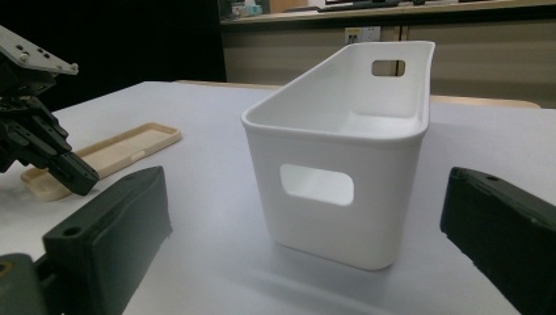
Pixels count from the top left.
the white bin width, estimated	0.085 m
